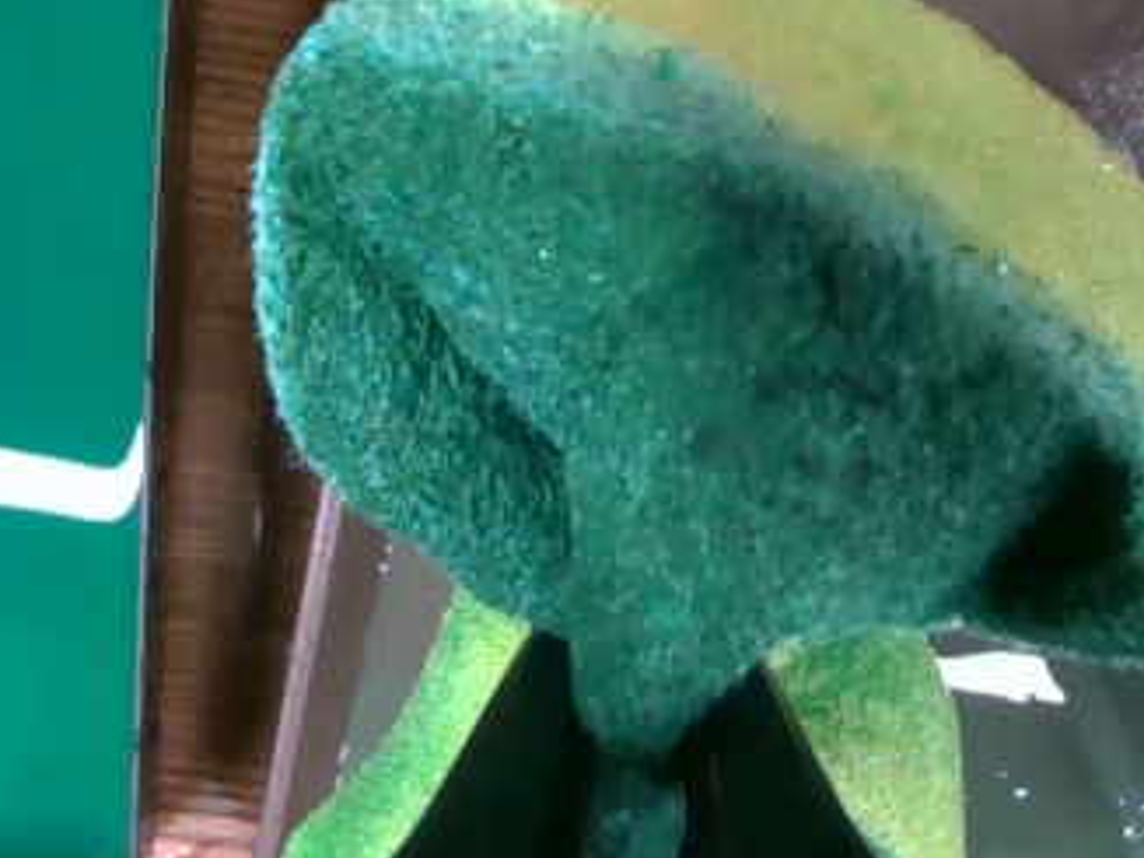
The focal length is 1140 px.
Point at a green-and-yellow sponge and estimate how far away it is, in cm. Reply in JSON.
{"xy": [771, 351], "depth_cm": 7.0}
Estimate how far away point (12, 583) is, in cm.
20.8
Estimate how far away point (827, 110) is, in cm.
6.7
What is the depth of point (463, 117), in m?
0.07
